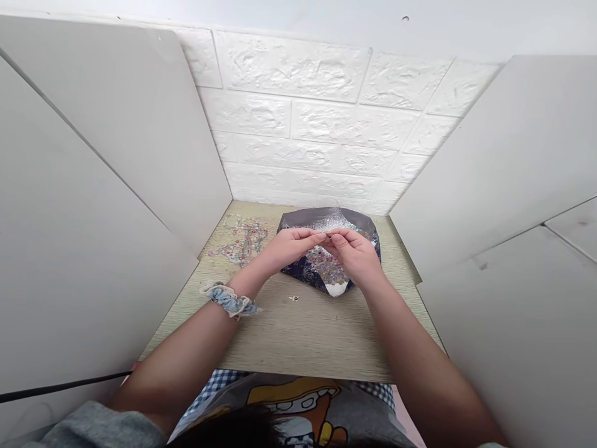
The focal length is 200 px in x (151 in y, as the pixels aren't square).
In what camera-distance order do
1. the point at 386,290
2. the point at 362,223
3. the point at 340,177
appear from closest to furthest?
1. the point at 386,290
2. the point at 340,177
3. the point at 362,223

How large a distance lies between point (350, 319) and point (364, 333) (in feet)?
0.095

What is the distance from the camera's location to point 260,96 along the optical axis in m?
0.297

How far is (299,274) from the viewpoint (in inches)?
13.28

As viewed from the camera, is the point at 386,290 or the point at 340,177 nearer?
the point at 386,290

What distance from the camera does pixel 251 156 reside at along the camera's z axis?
39.0 cm

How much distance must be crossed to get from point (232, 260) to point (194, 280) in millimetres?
71

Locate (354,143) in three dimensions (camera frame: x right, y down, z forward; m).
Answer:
(0.099, -0.187, 0.345)

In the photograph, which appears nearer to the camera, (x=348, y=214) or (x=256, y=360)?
(x=256, y=360)

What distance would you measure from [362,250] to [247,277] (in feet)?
0.519

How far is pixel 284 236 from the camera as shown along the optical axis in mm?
274

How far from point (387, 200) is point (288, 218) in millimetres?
236

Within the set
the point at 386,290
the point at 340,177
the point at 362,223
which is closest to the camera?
the point at 386,290

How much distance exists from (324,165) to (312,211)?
4.92 inches

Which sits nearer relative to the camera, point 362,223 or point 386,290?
point 386,290

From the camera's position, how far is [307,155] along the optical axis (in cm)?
37.6

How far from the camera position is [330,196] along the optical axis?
1.514 feet

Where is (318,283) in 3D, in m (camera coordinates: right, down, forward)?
(0.033, 0.128, 0.318)

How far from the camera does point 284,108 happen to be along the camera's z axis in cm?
30.8

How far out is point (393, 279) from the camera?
365 mm

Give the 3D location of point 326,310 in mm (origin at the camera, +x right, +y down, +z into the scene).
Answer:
(45, 179, 309)

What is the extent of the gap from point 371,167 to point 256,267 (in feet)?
1.066

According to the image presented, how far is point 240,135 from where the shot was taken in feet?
1.165
